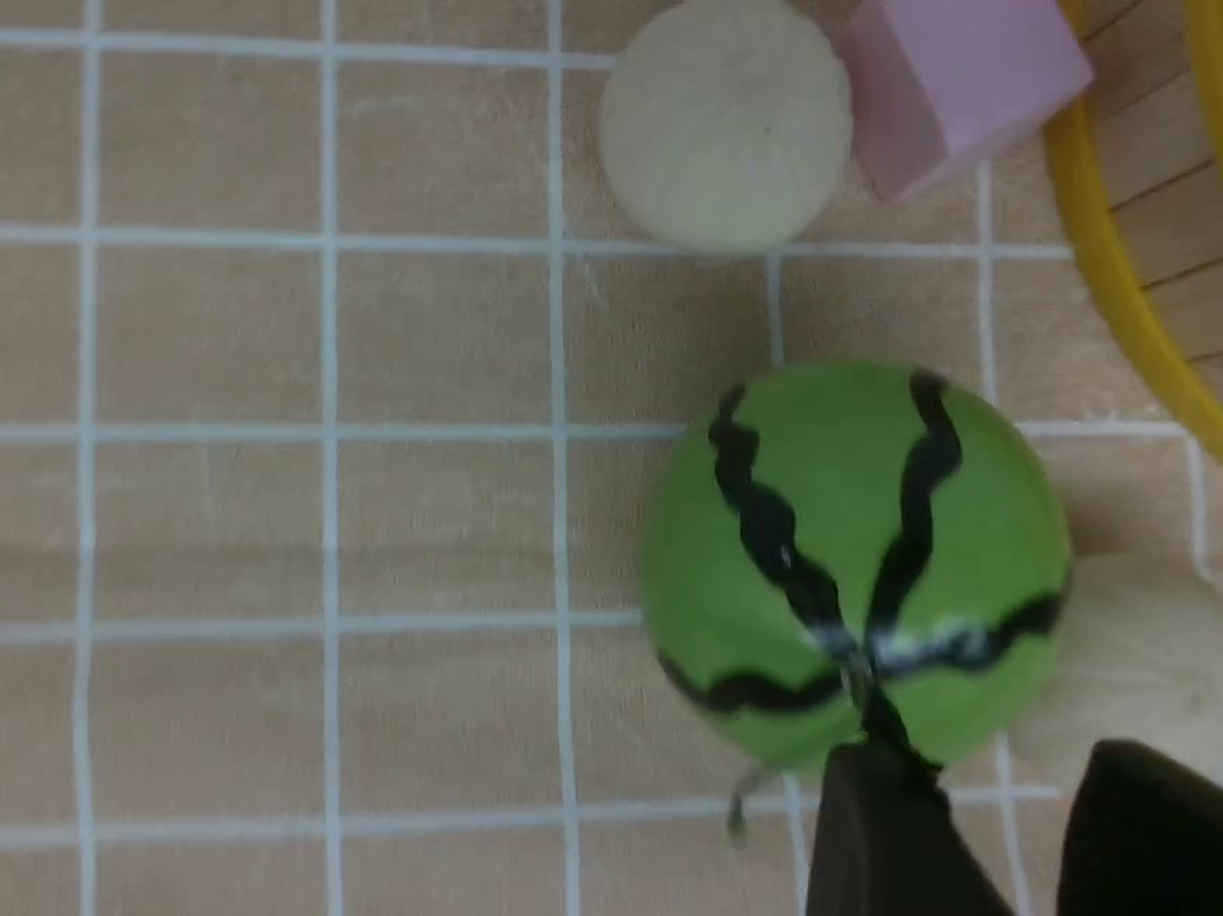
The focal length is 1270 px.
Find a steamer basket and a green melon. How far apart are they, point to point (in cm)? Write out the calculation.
Steamer basket: pixel (1220, 145), depth: about 23.2 cm
Green melon: pixel (859, 529), depth: about 20.0 cm
Offset in the image plane: about 10.2 cm
Depth offset = 23.2 - 20.0 = 3.2 cm
Total distance = sqrt(offset in the image plane^2 + depth offset^2) = sqrt(10.2^2 + 3.2^2) = 10.7 cm
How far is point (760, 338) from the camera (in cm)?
27.5
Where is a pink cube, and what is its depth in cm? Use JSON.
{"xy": [971, 68], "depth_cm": 24.5}
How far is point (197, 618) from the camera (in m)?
0.256
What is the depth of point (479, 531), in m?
0.264
